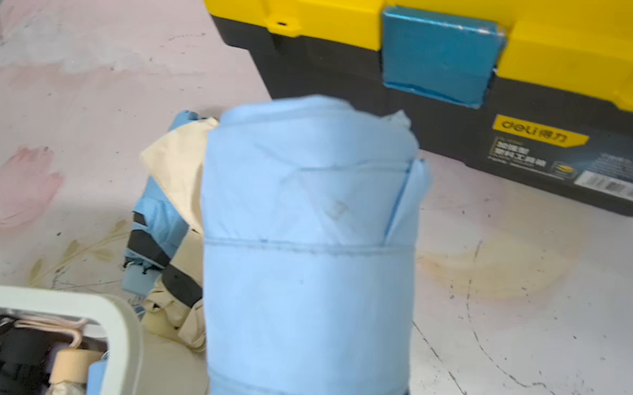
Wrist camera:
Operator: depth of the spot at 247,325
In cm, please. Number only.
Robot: 6.8
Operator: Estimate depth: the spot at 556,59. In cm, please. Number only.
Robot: 18.9
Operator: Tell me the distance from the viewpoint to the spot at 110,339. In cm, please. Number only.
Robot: 17.2
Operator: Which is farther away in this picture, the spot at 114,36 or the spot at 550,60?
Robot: spot at 114,36
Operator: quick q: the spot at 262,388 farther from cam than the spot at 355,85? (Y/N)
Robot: N.
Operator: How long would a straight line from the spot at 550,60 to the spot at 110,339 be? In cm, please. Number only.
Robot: 25.6
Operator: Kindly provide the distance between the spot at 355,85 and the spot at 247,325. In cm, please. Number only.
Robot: 24.6
